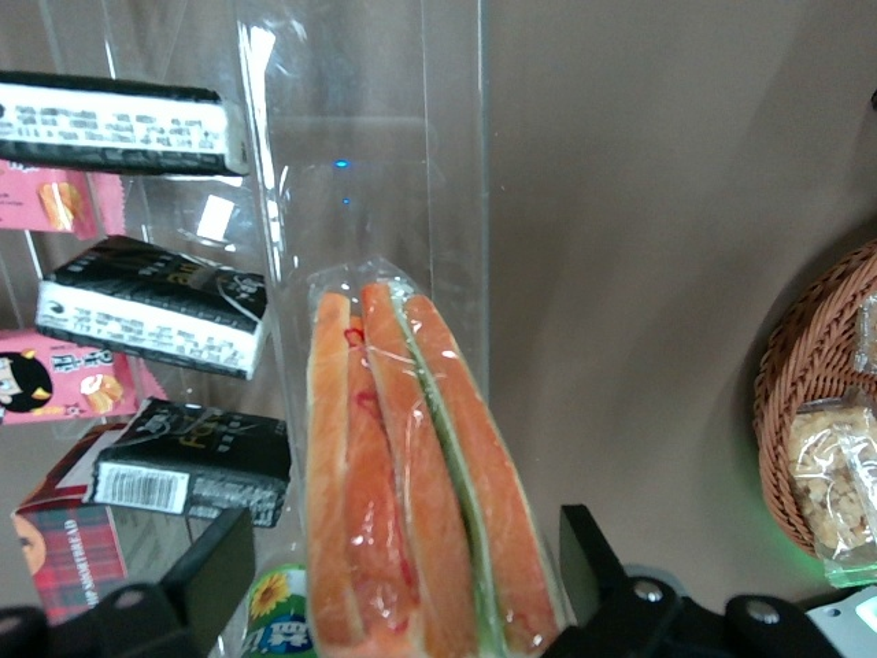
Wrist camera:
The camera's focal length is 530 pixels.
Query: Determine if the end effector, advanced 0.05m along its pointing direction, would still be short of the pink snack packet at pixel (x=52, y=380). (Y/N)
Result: Y
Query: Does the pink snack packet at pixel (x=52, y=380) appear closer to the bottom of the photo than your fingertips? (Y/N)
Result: N
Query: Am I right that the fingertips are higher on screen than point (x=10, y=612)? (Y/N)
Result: Y
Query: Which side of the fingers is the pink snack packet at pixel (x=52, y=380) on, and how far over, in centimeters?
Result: Left by 19.0cm
